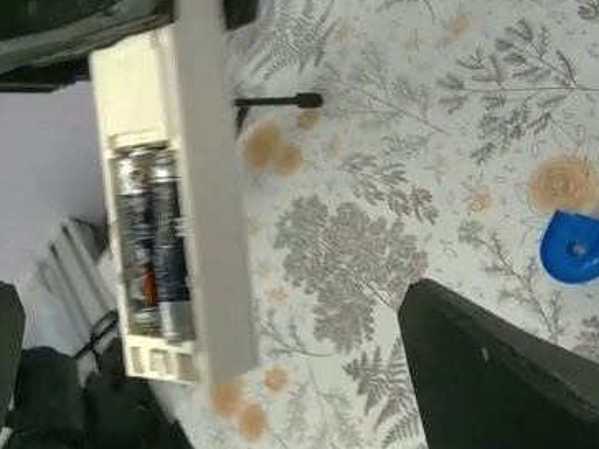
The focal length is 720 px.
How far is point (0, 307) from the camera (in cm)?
13.4
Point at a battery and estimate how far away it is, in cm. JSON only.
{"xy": [170, 253], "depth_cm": 17.2}
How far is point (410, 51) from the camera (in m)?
0.559
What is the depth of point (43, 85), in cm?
22.5
